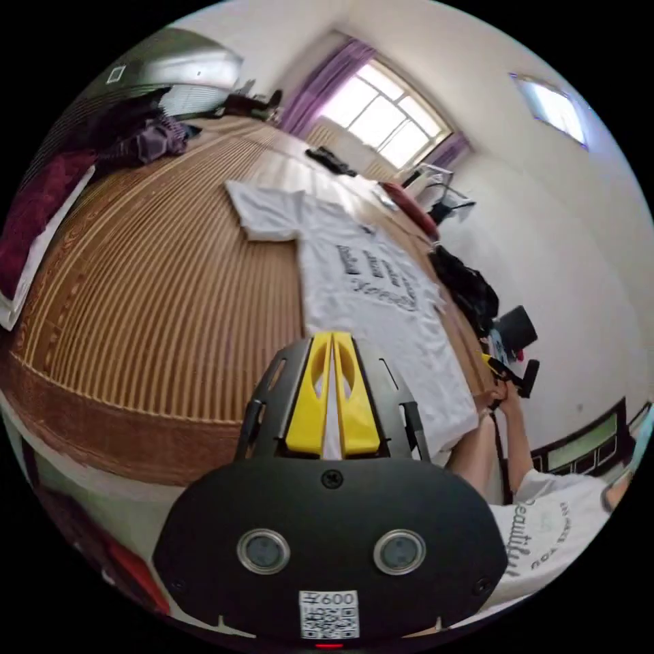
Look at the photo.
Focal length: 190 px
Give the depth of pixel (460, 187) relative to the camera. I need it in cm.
About 334 cm from the camera.
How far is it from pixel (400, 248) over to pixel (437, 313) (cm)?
Somewhere around 42 cm.
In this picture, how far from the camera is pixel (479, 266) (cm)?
Its depth is about 317 cm.
